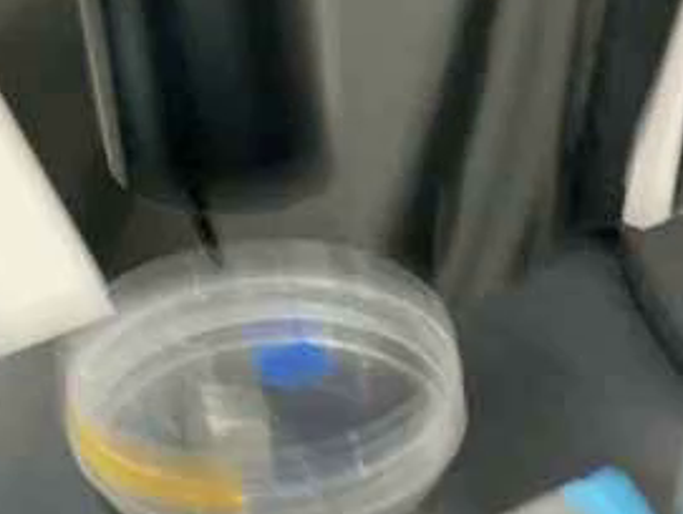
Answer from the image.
distance from the surface at (172, 336) to the surface at (195, 61) is roughly 4 in
Looking at the surface at (470, 172) and the black cylinder near (197, 11), the camera sits closer to the black cylinder near (197, 11).
The camera depth at the surface at (558, 134) is 43 in.
The 3D distance between the black cylinder near (197, 11) and the surface at (470, 172) comes to 34 in.
